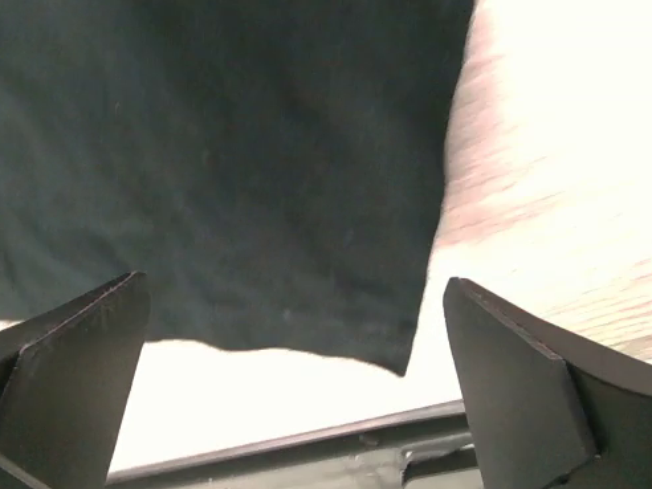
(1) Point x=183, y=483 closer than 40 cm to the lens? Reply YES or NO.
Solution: YES
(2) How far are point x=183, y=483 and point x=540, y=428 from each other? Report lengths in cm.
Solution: 21.3 cm
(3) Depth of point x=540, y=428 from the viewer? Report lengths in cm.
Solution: 9.3 cm
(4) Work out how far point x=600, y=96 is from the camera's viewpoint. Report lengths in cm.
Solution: 13.7 cm
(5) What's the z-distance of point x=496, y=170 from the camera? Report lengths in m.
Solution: 0.151 m
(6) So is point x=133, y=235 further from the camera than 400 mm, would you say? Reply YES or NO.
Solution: NO
